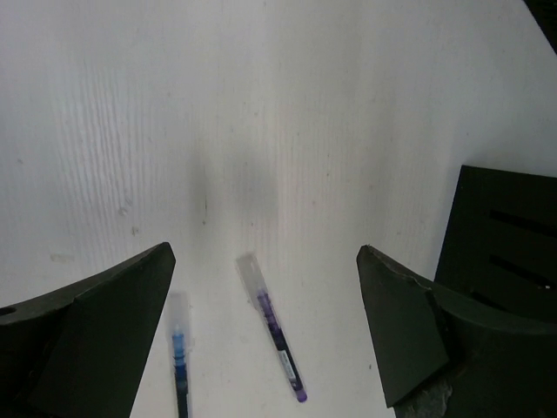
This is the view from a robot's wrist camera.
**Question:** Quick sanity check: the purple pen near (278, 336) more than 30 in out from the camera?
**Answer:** Nope

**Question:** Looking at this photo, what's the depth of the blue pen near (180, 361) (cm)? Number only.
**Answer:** 26.7

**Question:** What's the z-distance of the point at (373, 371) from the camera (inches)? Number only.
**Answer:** 12.3

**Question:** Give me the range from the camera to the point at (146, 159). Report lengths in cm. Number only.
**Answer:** 23.0

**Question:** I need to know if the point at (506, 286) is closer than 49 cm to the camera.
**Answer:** Yep

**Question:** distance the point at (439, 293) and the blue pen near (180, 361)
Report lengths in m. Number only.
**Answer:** 0.233

